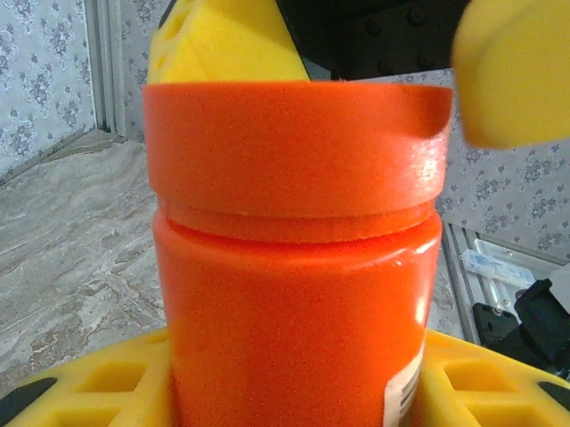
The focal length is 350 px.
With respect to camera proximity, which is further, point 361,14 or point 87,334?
point 87,334

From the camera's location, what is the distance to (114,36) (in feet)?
2.048

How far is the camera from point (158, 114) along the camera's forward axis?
45mm

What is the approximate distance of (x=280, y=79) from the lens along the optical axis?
11.6 cm

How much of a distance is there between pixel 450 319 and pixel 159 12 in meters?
0.691

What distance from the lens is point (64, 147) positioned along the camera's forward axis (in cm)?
60.9

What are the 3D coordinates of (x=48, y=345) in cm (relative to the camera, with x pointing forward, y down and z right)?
(35.5, 13.5, -24.7)

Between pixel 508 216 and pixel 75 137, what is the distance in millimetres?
850

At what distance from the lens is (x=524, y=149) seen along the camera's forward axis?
60.8 cm

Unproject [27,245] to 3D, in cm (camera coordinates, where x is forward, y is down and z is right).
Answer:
(43.9, 3.9, -33.3)

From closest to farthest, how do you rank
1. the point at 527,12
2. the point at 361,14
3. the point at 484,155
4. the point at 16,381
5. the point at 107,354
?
the point at 527,12, the point at 107,354, the point at 361,14, the point at 16,381, the point at 484,155

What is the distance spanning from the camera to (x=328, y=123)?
0.038 m

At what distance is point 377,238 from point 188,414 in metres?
0.045

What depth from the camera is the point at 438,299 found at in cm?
54.9

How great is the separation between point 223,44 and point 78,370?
87 mm

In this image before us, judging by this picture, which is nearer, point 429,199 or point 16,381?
point 429,199

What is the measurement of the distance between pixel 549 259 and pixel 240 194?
866mm

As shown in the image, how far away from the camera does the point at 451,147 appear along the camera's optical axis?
2.082ft

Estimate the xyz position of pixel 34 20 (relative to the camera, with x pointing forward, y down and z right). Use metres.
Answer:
(0.500, -0.281, -0.369)

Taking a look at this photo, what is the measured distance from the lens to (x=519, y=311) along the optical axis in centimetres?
43.1

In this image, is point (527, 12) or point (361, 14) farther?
point (361, 14)

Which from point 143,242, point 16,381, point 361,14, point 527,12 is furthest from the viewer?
point 143,242

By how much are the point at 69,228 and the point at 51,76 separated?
27.1cm
